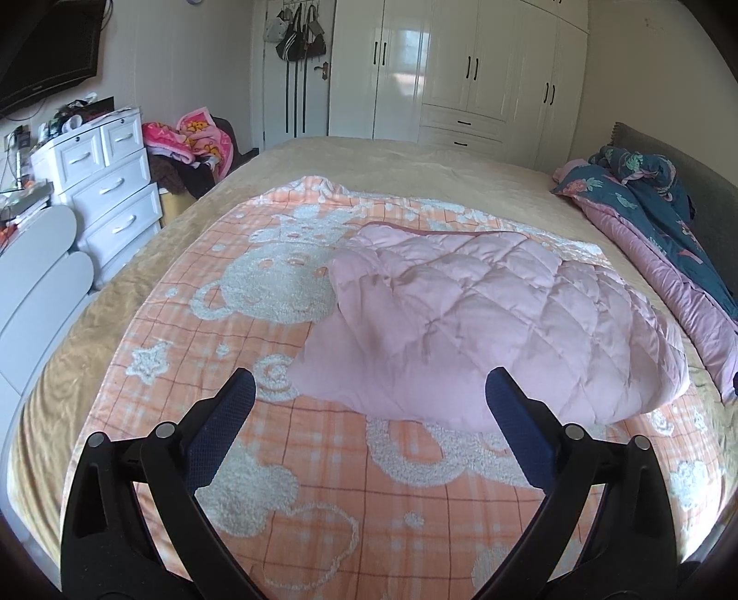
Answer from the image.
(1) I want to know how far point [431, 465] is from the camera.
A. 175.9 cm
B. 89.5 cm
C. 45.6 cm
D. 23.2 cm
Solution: D.
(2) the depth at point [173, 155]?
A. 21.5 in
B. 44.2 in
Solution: B.
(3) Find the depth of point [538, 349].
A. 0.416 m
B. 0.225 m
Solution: B.
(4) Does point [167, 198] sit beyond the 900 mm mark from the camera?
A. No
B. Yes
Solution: B.
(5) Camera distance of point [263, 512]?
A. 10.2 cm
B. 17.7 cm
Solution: B.
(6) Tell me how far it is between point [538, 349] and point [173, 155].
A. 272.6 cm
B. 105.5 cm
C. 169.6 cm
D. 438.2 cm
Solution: C.
